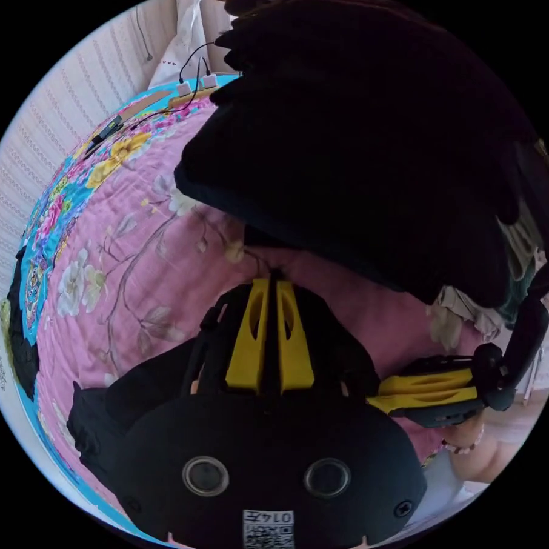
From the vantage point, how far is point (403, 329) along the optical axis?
18.6 cm

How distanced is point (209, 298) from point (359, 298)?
0.190 meters

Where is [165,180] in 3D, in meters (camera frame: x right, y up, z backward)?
(-0.205, 0.178, -0.255)

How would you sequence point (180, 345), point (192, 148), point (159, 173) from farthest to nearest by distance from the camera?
point (159, 173) → point (180, 345) → point (192, 148)

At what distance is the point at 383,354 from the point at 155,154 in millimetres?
593

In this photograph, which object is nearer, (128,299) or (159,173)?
(128,299)

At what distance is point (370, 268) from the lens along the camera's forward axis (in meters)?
0.143

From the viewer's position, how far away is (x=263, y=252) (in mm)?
222

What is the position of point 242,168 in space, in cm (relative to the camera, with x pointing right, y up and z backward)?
(-2.5, 8.2, -11.6)

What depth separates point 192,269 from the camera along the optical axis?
210 millimetres

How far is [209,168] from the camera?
12.2cm

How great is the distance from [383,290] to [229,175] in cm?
22.2

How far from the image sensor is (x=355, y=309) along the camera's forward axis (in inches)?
7.66

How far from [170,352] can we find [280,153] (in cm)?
23.6

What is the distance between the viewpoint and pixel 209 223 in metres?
0.228

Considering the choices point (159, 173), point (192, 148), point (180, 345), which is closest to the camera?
point (192, 148)

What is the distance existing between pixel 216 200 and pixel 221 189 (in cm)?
1.7

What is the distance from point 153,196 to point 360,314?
0.380 m

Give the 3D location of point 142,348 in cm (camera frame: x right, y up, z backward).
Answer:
(-18.1, -10.0, -17.8)

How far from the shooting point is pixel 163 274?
0.666ft

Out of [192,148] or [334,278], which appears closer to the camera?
[192,148]

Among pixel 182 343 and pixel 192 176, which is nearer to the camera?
pixel 192 176

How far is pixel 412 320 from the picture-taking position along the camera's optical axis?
190 mm
